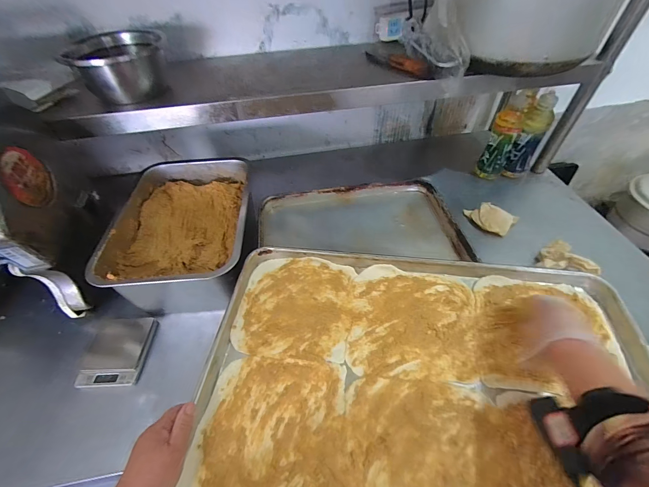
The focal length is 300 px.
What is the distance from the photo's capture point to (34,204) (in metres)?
0.492

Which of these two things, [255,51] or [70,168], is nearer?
[70,168]

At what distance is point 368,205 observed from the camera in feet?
2.244

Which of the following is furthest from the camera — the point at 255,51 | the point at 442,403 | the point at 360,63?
the point at 255,51

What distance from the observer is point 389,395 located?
1.332 ft

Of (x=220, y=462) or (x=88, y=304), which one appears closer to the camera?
(x=220, y=462)

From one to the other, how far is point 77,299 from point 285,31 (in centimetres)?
77.9

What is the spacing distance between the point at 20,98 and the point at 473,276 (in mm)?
919

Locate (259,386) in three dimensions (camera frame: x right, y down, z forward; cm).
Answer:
(-9.0, 19.7, 41.6)

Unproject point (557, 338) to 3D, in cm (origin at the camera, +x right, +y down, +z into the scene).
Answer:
(27.9, 11.4, 36.3)

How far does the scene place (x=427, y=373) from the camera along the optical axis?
0.421 meters

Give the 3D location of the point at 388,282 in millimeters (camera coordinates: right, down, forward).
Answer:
(110, 68, 520)

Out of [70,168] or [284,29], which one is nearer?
[70,168]

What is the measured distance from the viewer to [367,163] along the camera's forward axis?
1015mm

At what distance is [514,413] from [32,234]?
2.475 ft

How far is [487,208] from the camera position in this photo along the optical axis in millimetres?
755

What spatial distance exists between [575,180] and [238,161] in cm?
144.1

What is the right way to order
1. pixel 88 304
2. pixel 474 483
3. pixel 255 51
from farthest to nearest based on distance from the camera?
pixel 255 51, pixel 88 304, pixel 474 483

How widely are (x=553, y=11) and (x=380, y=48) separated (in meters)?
0.377

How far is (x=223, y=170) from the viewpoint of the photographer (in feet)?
2.430

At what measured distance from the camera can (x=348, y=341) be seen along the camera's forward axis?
0.455m

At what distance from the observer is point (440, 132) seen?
1076 mm

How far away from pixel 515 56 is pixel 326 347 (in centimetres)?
66.3
